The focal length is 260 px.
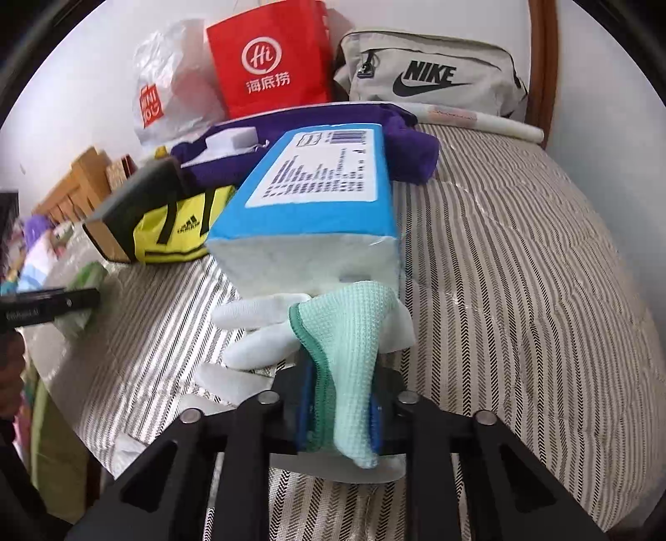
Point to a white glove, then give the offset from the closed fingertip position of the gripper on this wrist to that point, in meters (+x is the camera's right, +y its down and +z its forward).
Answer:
(262, 348), offset (-0.038, -0.004, -0.010)

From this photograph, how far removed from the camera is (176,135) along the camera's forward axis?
0.42 meters

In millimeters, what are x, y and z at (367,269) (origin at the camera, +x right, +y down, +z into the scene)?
(13, -6, 112)

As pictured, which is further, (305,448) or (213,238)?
(213,238)

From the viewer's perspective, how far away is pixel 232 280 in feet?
0.42

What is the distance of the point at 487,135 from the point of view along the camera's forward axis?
1.078 feet

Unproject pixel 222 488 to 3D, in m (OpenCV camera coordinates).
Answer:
(-0.026, 0.047, 0.040)

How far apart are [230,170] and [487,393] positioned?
294mm

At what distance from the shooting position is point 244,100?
0.42 metres

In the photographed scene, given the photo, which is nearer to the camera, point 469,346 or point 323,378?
point 323,378

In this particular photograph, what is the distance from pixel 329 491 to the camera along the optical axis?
86mm

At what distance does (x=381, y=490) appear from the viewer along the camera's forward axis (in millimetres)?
85

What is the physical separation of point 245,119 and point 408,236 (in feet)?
1.29

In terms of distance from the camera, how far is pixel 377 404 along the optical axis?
77 mm

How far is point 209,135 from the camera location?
366mm

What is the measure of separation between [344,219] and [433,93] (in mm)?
404

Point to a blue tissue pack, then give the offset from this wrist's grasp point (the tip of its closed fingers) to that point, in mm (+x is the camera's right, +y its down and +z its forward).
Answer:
[316, 199], offset (-11, -74, -18)

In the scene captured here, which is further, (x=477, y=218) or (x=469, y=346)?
(x=477, y=218)

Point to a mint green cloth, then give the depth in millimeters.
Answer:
(349, 349), 91 millimeters

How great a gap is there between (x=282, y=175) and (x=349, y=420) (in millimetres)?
125
